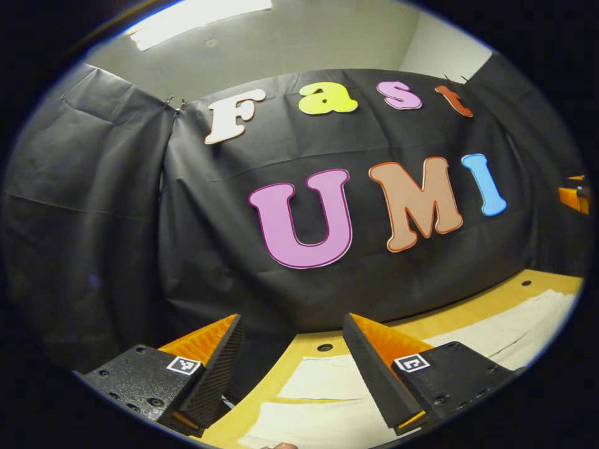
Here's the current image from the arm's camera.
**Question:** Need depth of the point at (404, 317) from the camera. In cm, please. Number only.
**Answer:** 53.9

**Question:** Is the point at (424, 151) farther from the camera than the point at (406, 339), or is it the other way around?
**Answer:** point at (424, 151)

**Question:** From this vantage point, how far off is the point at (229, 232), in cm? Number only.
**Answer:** 60.1

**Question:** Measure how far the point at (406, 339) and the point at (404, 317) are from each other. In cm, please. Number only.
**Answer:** 60.7

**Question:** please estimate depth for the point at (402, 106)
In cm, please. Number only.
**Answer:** 56.9

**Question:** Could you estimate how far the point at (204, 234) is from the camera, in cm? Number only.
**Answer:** 61.9

